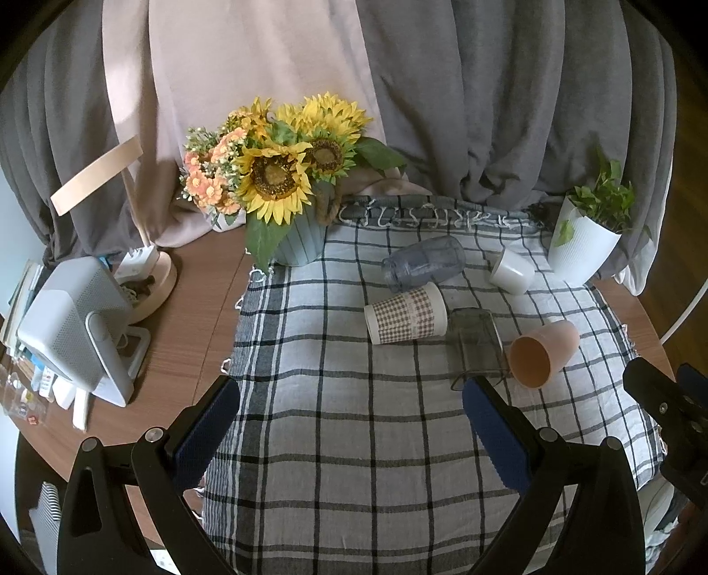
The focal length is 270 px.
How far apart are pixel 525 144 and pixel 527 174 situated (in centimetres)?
6.6

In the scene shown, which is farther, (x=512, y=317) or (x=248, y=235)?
(x=512, y=317)

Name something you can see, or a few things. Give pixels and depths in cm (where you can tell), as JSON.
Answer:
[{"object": "bluish clear jar", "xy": [423, 263]}, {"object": "clear square glass", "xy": [476, 343]}, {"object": "pink cup", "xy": [542, 354]}, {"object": "green plant", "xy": [584, 248]}, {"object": "checked cloth", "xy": [354, 442], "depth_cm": 27.1}, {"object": "white cup", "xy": [511, 270], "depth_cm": 37.7}]

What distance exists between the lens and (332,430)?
0.281 m

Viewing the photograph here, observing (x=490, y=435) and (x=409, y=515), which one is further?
(x=409, y=515)

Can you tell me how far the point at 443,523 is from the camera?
201 mm

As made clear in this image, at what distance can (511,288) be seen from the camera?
396mm

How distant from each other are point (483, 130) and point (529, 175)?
0.127 metres

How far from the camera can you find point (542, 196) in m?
0.510

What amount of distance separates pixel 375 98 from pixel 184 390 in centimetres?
58.9

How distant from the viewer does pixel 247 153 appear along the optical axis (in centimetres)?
23.9

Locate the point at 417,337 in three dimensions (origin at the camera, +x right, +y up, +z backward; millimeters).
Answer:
(83, -48, -335)

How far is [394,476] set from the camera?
0.800 feet

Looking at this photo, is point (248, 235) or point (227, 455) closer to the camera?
point (227, 455)

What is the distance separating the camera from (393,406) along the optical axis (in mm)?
299

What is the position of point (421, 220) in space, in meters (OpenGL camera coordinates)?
(0.143, 0.162, -0.530)

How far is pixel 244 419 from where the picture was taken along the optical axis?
28.5cm

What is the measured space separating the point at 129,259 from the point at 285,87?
1.430 feet
